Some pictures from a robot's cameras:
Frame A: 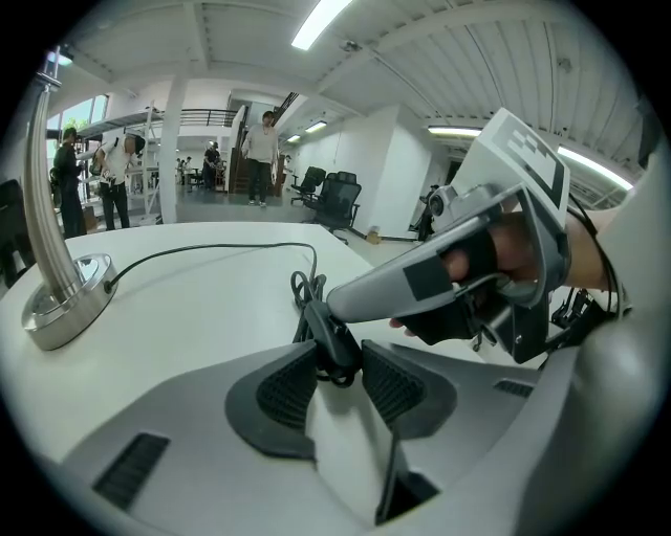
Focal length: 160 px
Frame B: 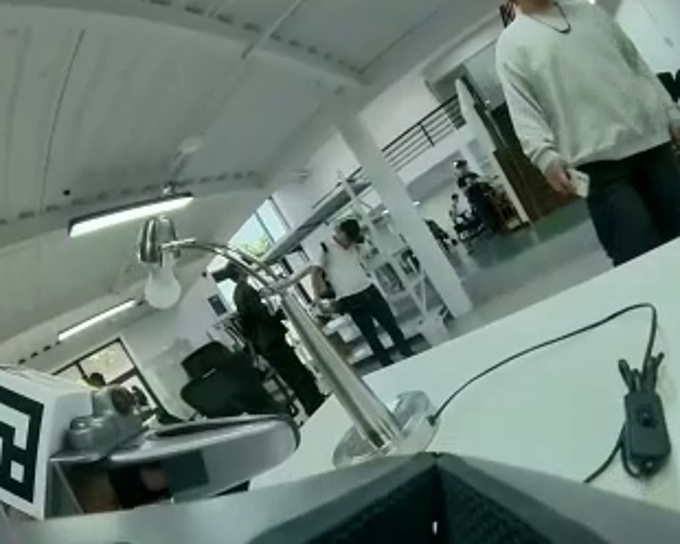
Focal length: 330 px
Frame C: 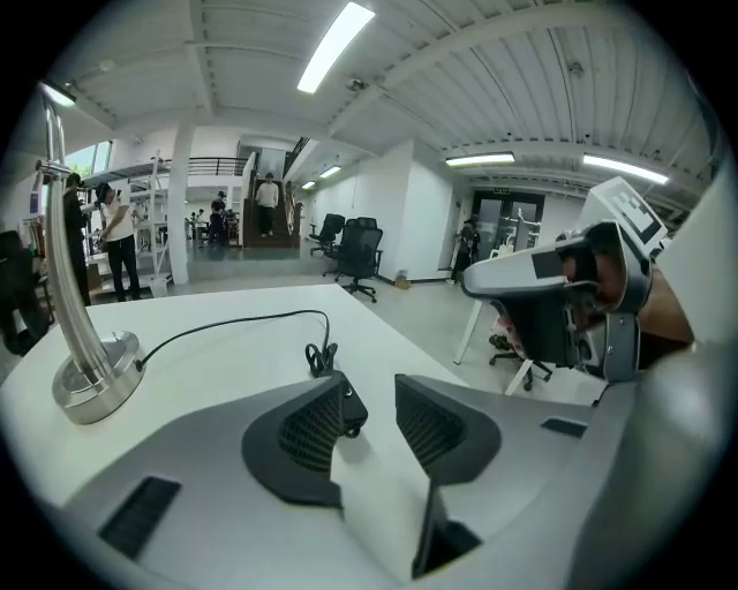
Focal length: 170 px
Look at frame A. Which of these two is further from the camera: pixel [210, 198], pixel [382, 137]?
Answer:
pixel [210, 198]
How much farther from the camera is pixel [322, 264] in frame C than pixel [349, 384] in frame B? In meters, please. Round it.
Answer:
3.3
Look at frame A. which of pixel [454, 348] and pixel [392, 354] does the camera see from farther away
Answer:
pixel [454, 348]
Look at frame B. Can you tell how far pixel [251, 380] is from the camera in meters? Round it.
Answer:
2.3
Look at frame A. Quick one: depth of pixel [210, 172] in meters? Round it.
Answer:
3.5
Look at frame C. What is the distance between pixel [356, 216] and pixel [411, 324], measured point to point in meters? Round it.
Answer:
3.1
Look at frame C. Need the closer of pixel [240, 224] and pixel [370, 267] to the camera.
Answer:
pixel [370, 267]
